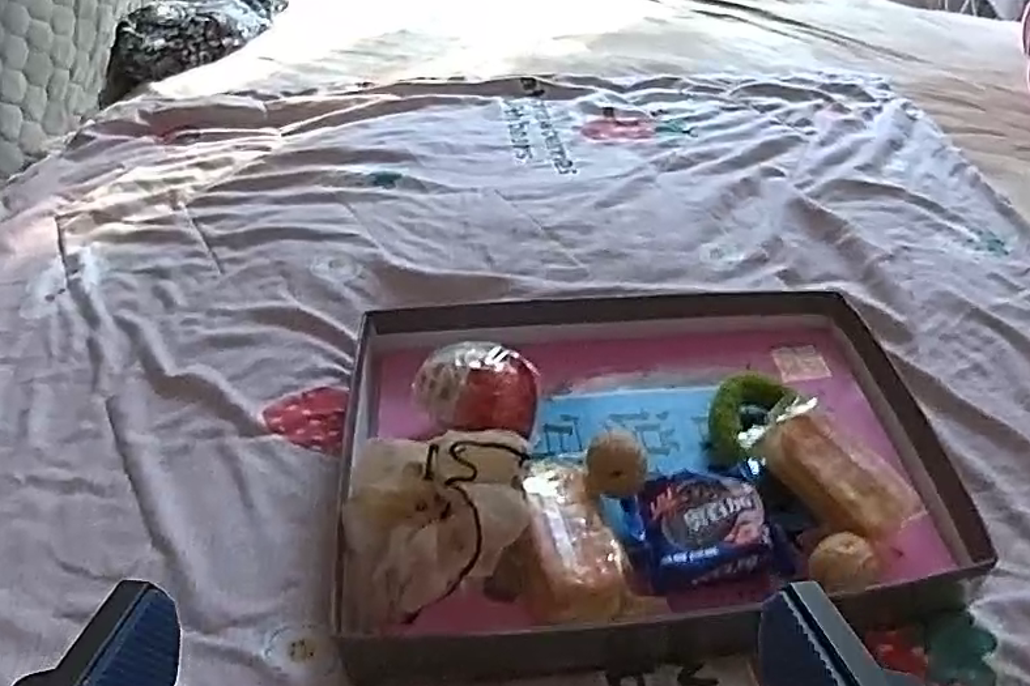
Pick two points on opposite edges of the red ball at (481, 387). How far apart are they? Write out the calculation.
True size ≈ 6.6 cm
Opposite edges: (413, 383), (540, 392)
Size in pixels = √((540 − 413)² + (392 − 383)²) = 127 px
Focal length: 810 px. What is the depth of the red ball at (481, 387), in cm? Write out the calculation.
Depth = focal length × true size / size in pixels = 810 × 6.6 / 127 = 42.1 cm
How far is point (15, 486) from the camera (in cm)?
40.4
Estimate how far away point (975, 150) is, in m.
0.76
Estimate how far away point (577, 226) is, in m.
0.59
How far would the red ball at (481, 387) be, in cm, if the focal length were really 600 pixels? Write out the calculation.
Depth = focal length × true size / size in pixels = 600 × 6.6 / 127 = 31.2 cm
